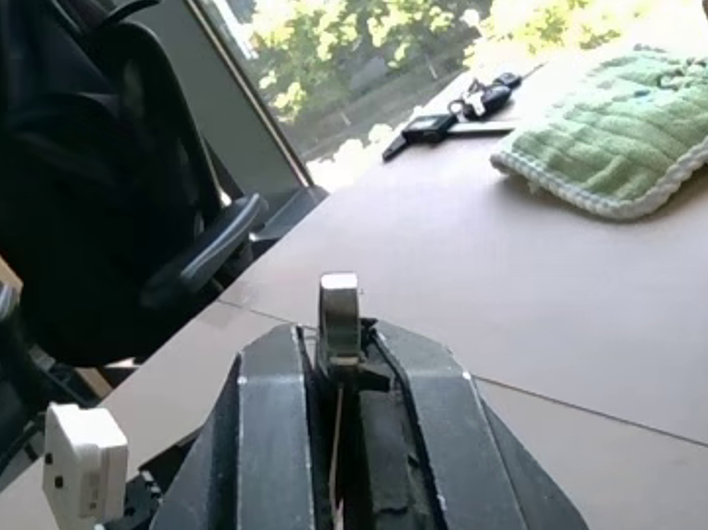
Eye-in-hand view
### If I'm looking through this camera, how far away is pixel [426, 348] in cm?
8.9 centimeters

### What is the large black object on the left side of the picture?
An office chair

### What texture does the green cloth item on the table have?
Soft and fuzzy, with ridges

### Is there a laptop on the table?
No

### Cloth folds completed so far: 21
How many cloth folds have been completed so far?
21 folds

